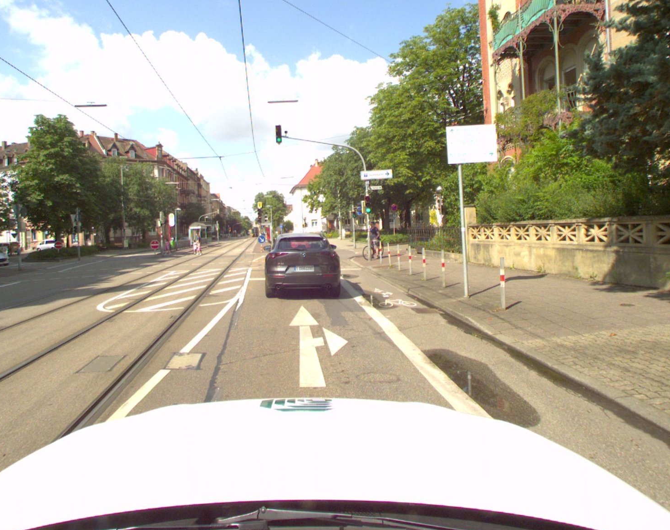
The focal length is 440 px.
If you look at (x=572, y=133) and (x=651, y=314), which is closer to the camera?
(x=651, y=314)

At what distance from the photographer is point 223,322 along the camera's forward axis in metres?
7.48

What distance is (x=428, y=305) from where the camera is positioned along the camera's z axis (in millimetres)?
9557

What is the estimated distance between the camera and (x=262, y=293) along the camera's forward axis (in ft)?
36.0

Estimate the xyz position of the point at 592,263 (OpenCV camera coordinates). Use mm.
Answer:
(5671, -89, 10560)

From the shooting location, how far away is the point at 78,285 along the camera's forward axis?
14056 mm

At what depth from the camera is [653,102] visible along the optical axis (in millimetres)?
6726

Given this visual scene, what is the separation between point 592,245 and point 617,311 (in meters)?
3.53

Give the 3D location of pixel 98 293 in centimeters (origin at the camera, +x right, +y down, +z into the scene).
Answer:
(-666, 79, 1181)

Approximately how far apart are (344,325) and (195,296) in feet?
15.5

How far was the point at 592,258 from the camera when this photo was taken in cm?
1054

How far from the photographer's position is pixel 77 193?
38207mm

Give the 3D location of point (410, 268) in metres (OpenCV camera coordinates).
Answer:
(2.53, 0.07, 15.84)

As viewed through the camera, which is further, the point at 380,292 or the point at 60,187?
the point at 60,187

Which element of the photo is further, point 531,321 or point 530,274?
point 530,274

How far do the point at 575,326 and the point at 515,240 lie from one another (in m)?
7.08

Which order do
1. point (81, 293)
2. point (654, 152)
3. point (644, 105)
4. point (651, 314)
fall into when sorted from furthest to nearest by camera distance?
point (81, 293)
point (654, 152)
point (651, 314)
point (644, 105)

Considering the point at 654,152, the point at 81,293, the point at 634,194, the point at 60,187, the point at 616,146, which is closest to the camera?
the point at 616,146

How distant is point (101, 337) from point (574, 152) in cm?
953

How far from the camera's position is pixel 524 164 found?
1687 centimetres

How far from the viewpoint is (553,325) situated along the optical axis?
704 centimetres

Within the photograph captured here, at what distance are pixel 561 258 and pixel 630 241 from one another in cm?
200

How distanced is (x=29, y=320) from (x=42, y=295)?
4.76 metres
